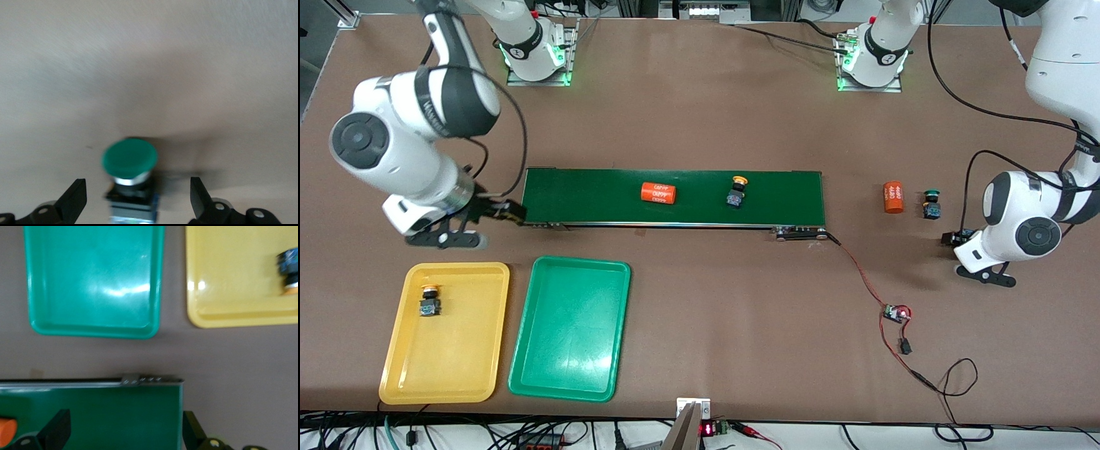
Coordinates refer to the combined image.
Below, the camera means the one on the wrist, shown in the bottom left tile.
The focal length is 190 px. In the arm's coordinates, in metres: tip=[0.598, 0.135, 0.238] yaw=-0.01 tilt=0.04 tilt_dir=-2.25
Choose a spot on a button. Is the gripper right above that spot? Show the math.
Button: pixel (289, 271)
Spot straight below the gripper: (137, 357)
Error right in the image ≈ 0.275 m
Error up in the image ≈ 0.163 m
Image right, in the arm's axes = (cos(yaw), sin(yaw)) = (cos(-0.01), sin(-0.01)) = (1.000, -0.010)
Image up, in the arm's axes = (-sin(yaw), cos(yaw)) = (0.010, 1.000)
Move = error right × image right + error up × image up = 0.275 × (1.000, -0.010) + 0.163 × (0.010, 1.000) = (0.277, 0.160) m
Goal = tip + move = (0.598, 0.135) + (0.277, 0.160) = (0.875, 0.295) m
Length of the move = √(0.277² + 0.160²) = 0.320 m
Lined up (within 0.02 m)? 0.320 ≥ 0.02, so no
